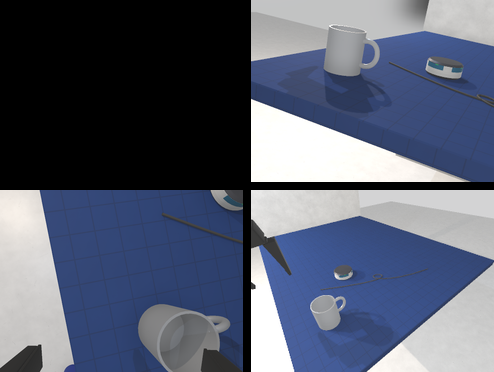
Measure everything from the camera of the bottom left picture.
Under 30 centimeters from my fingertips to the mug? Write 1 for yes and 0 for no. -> 1
